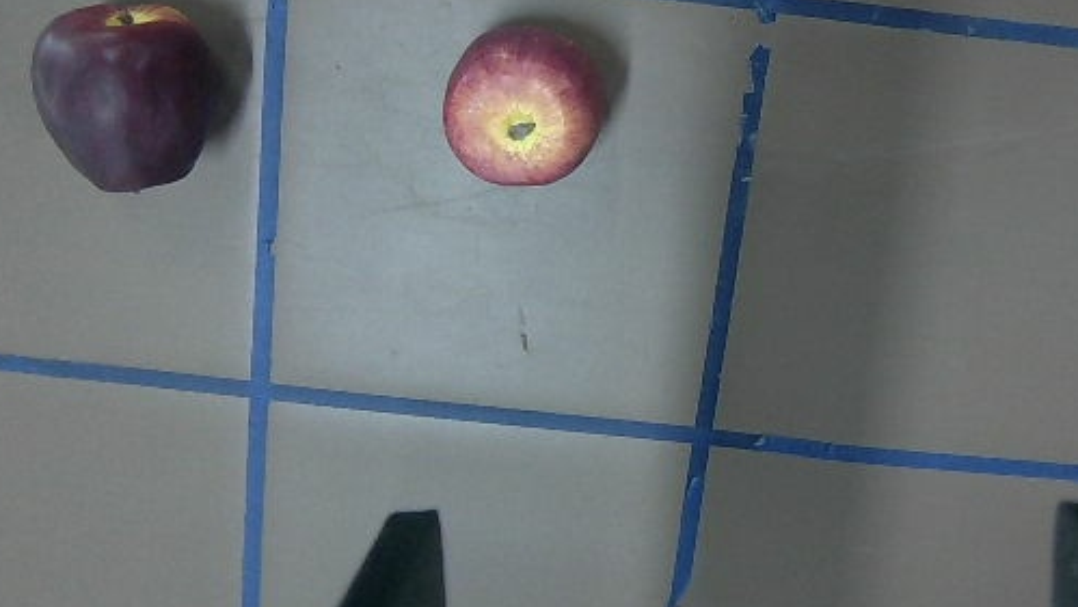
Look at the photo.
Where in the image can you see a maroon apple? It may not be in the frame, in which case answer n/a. (119, 91)
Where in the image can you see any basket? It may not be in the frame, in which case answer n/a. n/a
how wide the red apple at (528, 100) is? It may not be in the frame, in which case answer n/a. 7.0 centimeters
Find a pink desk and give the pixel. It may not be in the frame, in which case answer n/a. n/a
